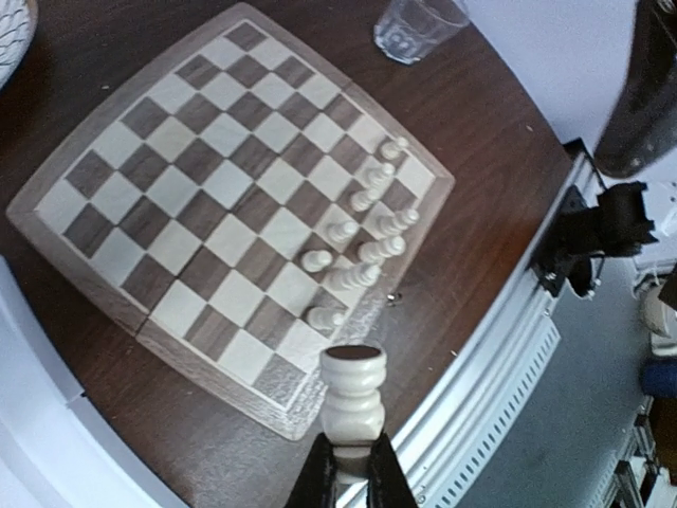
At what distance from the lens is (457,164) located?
384 millimetres

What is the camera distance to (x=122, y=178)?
8.59 inches

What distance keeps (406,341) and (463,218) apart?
0.151m

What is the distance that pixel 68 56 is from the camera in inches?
8.75

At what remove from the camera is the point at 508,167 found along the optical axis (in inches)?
16.71

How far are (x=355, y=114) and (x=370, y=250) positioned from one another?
129 mm

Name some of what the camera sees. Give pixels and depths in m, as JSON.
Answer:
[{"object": "board", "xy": [212, 201], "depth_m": 0.244}]

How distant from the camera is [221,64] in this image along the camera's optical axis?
26.0cm

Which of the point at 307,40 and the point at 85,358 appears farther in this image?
the point at 307,40

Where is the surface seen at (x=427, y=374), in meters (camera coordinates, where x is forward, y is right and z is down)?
(0.328, 0.077, 0.106)

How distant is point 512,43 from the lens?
490mm

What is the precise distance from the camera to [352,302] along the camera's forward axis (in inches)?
11.02

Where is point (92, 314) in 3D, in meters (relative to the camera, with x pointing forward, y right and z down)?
(0.218, -0.191, 0.038)

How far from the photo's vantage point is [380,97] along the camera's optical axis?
0.354m

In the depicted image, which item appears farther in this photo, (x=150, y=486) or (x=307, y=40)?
(x=307, y=40)

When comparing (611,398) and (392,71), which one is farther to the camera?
(611,398)

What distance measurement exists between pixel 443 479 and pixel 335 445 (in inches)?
12.17

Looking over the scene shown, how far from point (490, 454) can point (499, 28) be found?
64.7 centimetres
